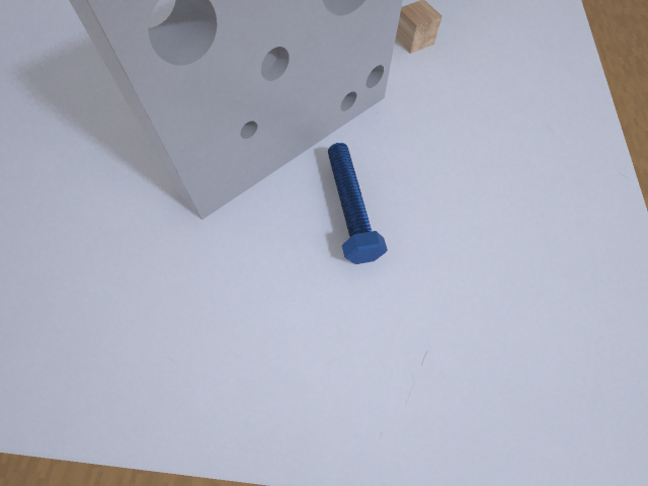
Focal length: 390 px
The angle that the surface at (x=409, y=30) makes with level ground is 89°.
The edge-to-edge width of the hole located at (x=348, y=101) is 0.7 inches.
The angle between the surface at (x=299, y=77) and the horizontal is 90°.
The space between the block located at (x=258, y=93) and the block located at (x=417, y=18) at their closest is 2.3 inches.
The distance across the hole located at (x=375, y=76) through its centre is 0.8 inches.
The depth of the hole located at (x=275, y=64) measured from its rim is 0.4 inches.
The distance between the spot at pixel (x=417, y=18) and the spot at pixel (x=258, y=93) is 7.7 inches.
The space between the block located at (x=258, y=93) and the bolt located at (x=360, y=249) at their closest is 0.7 inches.
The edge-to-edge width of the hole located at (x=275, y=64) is 0.8 inches.
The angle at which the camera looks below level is 63°.
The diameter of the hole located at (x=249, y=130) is 0.5 inches.
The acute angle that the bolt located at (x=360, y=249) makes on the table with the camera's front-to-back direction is 12°.
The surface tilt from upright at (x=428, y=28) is 0°.
